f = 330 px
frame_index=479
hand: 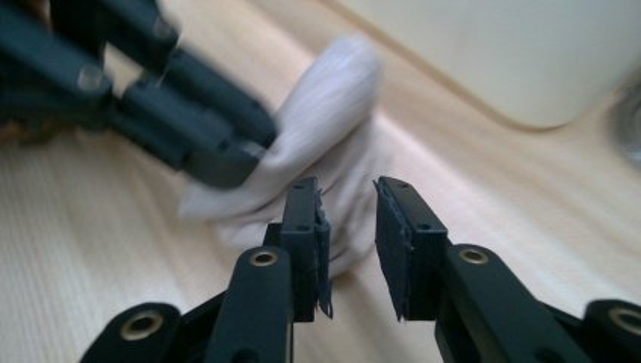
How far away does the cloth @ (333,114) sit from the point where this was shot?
10.4 cm
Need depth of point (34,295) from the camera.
12.6 cm
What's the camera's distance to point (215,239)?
13.5 cm
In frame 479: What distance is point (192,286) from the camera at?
12.5 cm
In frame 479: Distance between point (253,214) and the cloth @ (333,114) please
4.2 cm
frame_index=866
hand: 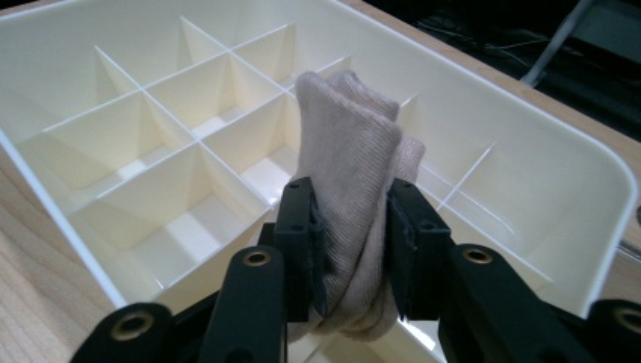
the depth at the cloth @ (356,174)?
8.4 cm
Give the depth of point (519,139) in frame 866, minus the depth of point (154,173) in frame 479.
3.0 cm
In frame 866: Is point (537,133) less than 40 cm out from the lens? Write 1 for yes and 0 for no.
1
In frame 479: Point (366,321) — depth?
11.6 cm
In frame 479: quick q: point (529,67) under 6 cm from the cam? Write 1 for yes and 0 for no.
0
